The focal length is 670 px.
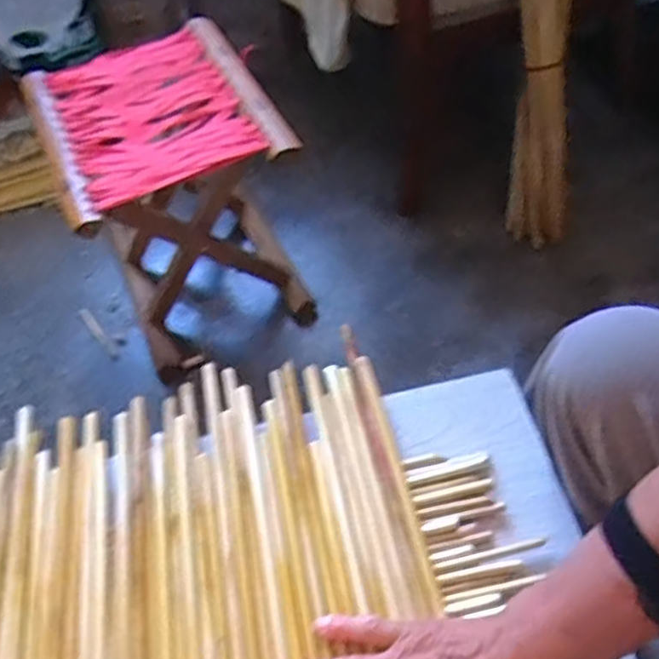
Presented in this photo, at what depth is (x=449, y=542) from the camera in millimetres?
475

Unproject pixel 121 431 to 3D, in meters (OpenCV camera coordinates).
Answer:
(-0.164, 0.080, 0.523)

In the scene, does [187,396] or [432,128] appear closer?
[187,396]

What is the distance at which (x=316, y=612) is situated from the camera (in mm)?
448

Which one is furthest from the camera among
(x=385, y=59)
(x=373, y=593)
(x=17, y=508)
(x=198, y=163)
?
(x=385, y=59)

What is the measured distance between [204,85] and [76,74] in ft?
0.58

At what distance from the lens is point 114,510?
1.620ft

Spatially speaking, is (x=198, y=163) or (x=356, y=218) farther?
(x=356, y=218)

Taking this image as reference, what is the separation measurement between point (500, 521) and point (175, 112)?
0.61 m

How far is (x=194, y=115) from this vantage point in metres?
0.80

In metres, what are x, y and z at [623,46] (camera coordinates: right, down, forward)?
(0.460, -0.443, 1.041)

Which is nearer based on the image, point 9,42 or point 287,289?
point 287,289

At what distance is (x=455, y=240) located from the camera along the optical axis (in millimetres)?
1009

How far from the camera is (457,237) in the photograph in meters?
1.01

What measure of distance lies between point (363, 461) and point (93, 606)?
0.701 ft

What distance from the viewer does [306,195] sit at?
1.09 meters

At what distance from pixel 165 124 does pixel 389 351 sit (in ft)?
1.37

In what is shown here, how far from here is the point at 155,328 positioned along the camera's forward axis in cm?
93.0

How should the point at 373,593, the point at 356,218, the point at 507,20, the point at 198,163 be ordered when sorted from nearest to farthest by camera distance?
1. the point at 373,593
2. the point at 198,163
3. the point at 507,20
4. the point at 356,218

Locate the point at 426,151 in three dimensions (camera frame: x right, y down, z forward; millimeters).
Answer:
(147, -271, 1011)

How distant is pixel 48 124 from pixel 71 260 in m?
0.29

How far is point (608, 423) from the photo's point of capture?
415mm

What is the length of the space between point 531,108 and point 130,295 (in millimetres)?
625
